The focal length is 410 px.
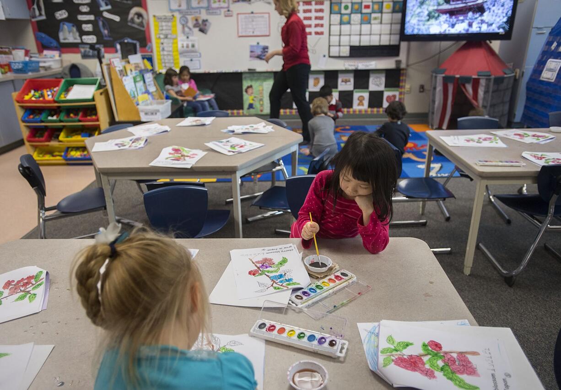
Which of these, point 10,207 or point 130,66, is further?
point 130,66

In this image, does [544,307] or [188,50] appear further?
[188,50]

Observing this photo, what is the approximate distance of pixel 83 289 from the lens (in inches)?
26.9

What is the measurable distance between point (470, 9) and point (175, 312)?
5435 millimetres

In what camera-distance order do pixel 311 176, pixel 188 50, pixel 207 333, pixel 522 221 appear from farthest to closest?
pixel 188 50 > pixel 522 221 > pixel 311 176 > pixel 207 333

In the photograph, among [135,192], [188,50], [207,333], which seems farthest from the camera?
[188,50]

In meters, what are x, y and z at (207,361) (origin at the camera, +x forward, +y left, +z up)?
(0.73, 0.13, -0.30)

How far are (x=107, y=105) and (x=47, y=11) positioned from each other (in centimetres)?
222

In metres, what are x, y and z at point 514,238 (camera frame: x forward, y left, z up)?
(2.77, -1.58, -0.30)

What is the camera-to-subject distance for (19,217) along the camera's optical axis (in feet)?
10.6

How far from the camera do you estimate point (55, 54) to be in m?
5.52

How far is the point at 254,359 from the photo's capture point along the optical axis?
92 centimetres

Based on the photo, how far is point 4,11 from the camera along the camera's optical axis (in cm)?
503

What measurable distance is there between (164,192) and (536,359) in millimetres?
1790

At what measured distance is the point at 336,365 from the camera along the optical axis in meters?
0.91

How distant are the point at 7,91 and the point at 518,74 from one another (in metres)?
6.22

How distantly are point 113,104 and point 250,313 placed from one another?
3918 millimetres

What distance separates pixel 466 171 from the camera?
2.30 m

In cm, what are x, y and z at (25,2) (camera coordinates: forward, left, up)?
(541, 339, 256)

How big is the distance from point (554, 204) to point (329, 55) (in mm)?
3883

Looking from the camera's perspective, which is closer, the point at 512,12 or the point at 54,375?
the point at 54,375

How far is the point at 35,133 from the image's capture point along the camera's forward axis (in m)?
4.39

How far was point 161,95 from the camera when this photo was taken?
5.00 metres
